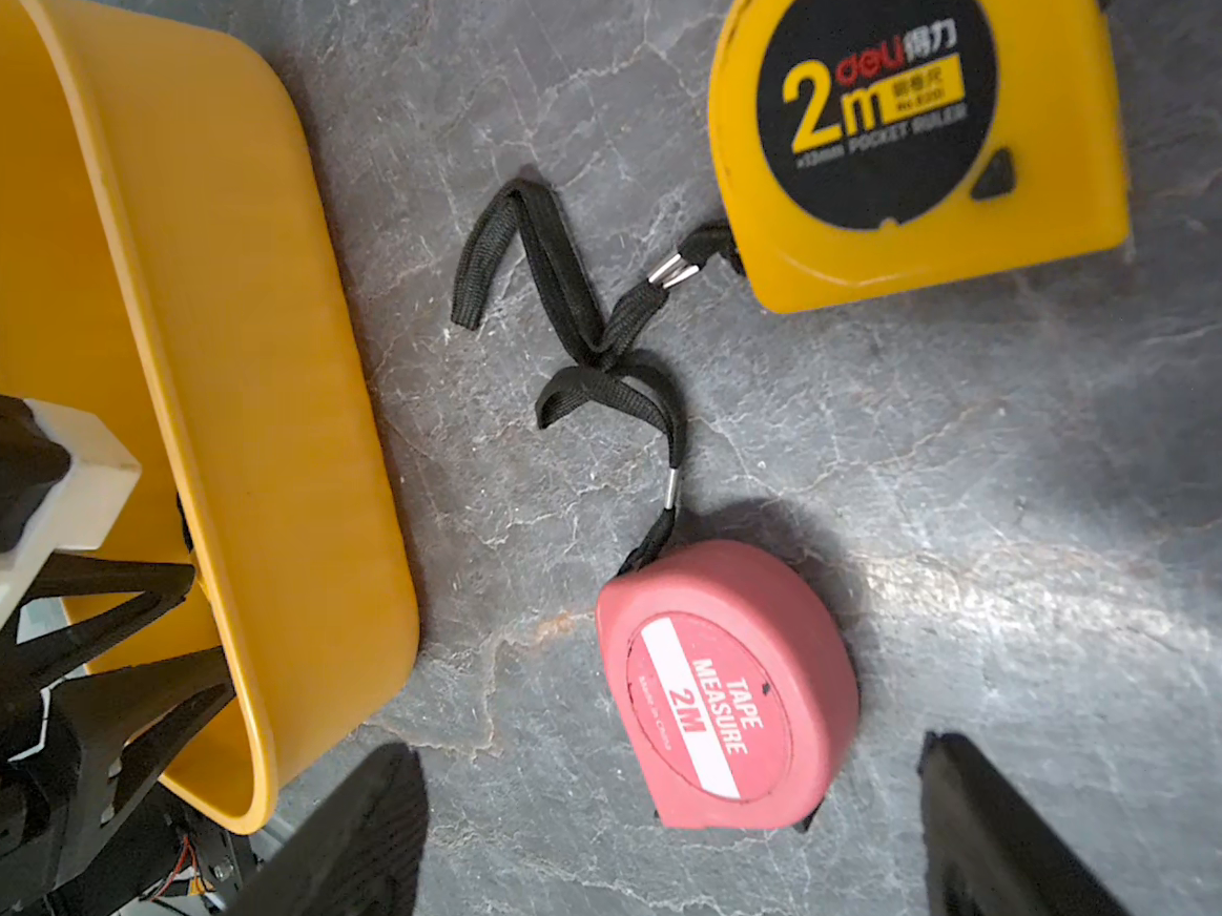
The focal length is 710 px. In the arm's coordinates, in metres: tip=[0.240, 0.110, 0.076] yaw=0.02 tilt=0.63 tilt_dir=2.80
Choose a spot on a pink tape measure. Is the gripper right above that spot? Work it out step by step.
Pink tape measure: pixel (725, 656)
Going straight down, the gripper lands at: (856, 576)
Gap right in the picture ≈ -0.020 m
Gap up in the picture ≈ -0.016 m
Picture right, in the arm's axes = (cos(yaw), sin(yaw)) = (cos(0.02), sin(0.02)) = (1.000, 0.020)
Picture up, in the arm's axes = (-sin(yaw), cos(yaw)) = (-0.020, 1.000)
Move = gap right × picture right + gap up × picture up = -0.020 × (1.000, 0.020) + (-0.016) × (-0.020, 1.000) = (-0.020, -0.016) m
New position = tip + move = (0.240, 0.110) + (-0.020, -0.016) = (0.220, 0.094) m
Length of the move = √((-0.020)² + (-0.016)²) = 0.026 m
Lined up (within 0.02 m)? 0.026 ≥ 0.02, so no
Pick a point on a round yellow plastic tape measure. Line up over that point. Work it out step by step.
Round yellow plastic tape measure: pixel (914, 108)
Going straight down, the gripper lands at: (856, 576)
Gap right in the picture ≈ 0.013 m
Gap up in the picture ≈ 0.085 m
Picture right, in the arm's axes = (cos(yaw), sin(yaw)) = (cos(0.02), sin(0.02)) = (1.000, 0.020)
Picture up, in the arm's axes = (-sin(yaw), cos(yaw)) = (-0.020, 1.000)
Move = gap right × picture right + gap up × picture up = 0.013 × (1.000, 0.020) + 0.085 × (-0.020, 1.000) = (0.011, 0.085) m
New position = tip + move = (0.240, 0.110) + (0.011, 0.085) = (0.251, 0.195) m
Length of the move = √(0.011² + 0.085²) = 0.086 m
Already lined up (within 0.02 m)? 0.086 ≥ 0.02, so no
